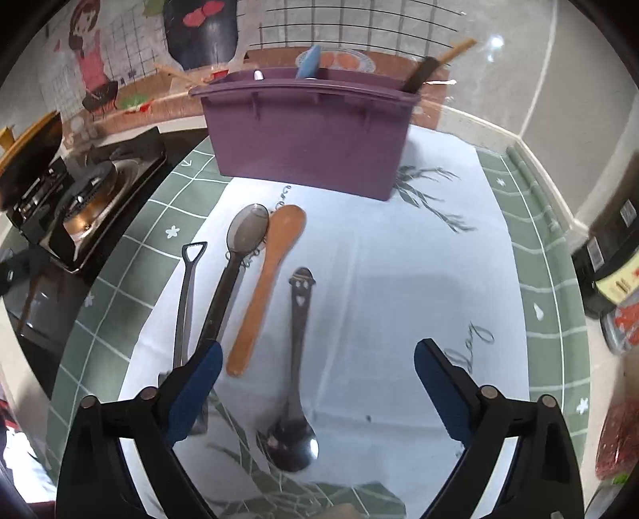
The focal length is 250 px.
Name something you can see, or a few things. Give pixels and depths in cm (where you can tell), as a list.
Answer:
- green checked mat (120,288): 16.2 cm
- blue spoon handle (310,62): 16.2 cm
- dark see-through plastic spoon (240,256)
- flat wooden spoon (268,288): 16.9 cm
- purple plastic holder (308,132): 17.8 cm
- smooth white cloth (380,280): 17.4 cm

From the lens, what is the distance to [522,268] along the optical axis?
17.9 cm

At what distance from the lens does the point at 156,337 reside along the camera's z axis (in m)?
0.145

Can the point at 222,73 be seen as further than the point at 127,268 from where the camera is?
Yes

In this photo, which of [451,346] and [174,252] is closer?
[451,346]

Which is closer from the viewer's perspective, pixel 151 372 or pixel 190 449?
pixel 190 449

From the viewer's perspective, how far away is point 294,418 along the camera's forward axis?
12.3cm

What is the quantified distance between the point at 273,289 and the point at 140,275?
0.122 metres

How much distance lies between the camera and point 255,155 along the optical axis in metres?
0.210

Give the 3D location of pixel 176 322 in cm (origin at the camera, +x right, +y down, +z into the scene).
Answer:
(-10.2, 3.7, 15.3)

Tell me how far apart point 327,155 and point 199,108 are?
0.354 m

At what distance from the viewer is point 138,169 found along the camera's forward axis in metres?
0.252

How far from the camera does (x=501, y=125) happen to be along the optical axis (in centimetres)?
25.6

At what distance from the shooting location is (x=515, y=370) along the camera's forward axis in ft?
0.429

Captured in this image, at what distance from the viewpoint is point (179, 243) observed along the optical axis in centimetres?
19.3

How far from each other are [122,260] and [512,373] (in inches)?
13.37

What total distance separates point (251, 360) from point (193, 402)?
0.232ft

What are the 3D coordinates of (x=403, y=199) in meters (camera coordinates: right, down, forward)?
(0.082, -0.070, 0.220)
